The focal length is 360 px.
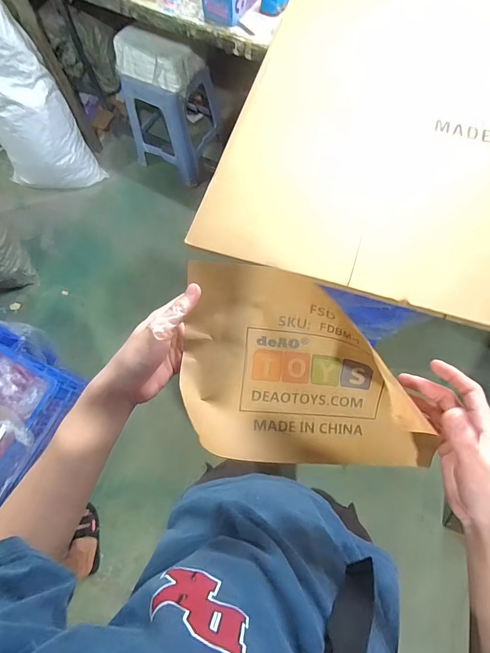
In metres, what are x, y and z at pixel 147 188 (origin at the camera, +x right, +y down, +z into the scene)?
(-0.499, -0.704, 1.821)

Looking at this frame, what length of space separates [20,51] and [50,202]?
0.633 meters

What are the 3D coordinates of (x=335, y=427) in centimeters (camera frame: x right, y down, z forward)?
(10.1, 11.4, 40.1)

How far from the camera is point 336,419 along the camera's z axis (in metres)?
0.402

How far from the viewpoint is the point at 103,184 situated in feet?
6.096

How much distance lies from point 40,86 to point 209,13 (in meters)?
0.821

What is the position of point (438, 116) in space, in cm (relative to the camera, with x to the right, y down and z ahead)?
(45.0, -49.0, 83.1)

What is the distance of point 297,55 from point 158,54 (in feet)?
2.414

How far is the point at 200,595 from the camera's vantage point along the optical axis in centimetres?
27.3

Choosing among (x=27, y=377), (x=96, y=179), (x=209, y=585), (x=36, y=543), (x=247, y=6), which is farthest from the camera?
(x=96, y=179)

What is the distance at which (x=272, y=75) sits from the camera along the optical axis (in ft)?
2.883

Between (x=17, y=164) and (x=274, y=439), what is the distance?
1953 millimetres

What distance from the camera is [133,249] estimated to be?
6.018 feet

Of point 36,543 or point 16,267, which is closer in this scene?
point 36,543

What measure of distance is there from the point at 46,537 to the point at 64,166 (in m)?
1.776

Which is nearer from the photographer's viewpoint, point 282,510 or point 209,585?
point 209,585

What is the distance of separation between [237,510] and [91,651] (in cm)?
25.1

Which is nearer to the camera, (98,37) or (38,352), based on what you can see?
(38,352)

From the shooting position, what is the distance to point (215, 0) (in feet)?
3.530

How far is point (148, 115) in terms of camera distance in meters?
1.837

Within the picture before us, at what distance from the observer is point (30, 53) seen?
1.393 meters

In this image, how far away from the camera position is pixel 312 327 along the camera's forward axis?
392 millimetres

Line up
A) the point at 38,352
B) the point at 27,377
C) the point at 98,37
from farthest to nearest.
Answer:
1. the point at 98,37
2. the point at 38,352
3. the point at 27,377
